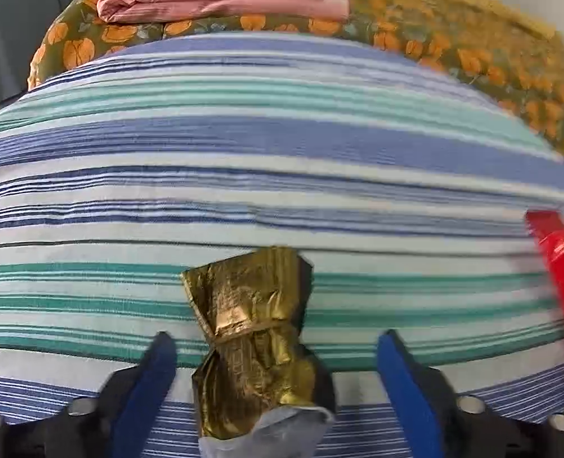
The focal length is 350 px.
From the camera, how far is the point at x=107, y=274? -> 14.8 centimetres
Find the depth of the point at x=546, y=364. -> 13.7 centimetres
What is the depth value of the point at x=389, y=51? -> 42.0 centimetres
How far is the point at x=476, y=72 to the point at x=546, y=364? -> 46.7 centimetres
please estimate depth for the point at x=487, y=431 -> 5.8 centimetres
